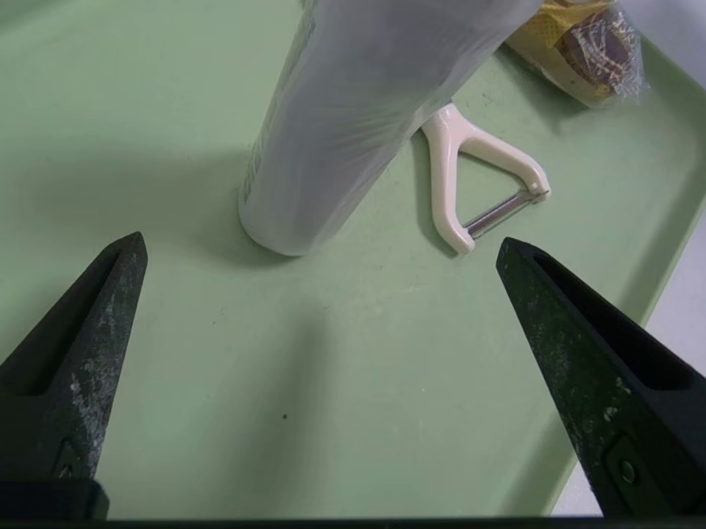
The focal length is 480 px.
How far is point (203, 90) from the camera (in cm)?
19.7
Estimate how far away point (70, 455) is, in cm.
7.6
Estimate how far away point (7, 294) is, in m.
0.151
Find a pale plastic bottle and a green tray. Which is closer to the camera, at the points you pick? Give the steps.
Pale plastic bottle: at (386, 54), depth: about 8.5 cm
Green tray: at (37, 131), depth: about 17.3 cm
Depths: 8.5 < 17.3
Closer: pale plastic bottle
